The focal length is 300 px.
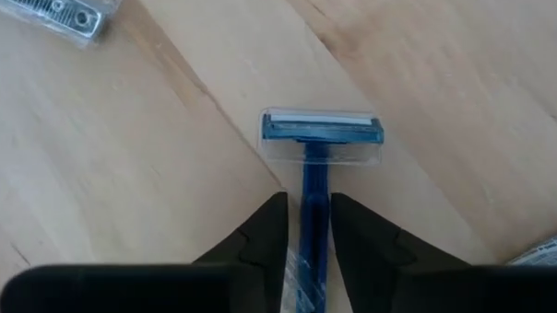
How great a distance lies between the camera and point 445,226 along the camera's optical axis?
0.356 feet

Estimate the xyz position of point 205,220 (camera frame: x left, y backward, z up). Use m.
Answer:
(0.029, -0.118, -0.025)

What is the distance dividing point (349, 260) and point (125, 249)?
0.090 metres

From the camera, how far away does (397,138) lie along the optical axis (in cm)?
11.1

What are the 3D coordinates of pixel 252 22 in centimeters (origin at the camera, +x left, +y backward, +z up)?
(1.0, -11.7, 5.3)

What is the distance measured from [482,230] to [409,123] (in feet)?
0.155

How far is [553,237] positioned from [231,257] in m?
0.114

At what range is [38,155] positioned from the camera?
12.6 cm

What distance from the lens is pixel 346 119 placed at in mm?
98

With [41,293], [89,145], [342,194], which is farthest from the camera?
[89,145]

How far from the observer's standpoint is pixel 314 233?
105 mm

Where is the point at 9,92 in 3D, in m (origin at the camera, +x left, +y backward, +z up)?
(0.114, -0.128, 0.027)

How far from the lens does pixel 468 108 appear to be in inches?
4.26

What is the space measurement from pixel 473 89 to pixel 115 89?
14.0 cm

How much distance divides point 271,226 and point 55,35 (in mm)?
125

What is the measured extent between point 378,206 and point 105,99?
117mm

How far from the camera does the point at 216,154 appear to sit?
118 millimetres

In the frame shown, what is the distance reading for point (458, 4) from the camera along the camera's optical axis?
109mm

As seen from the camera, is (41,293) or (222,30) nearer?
(41,293)

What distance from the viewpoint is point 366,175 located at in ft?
0.366

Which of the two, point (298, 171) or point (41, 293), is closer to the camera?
point (41, 293)

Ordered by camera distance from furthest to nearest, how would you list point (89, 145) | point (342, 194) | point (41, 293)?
point (89, 145) → point (342, 194) → point (41, 293)

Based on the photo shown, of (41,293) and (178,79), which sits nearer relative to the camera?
(41,293)
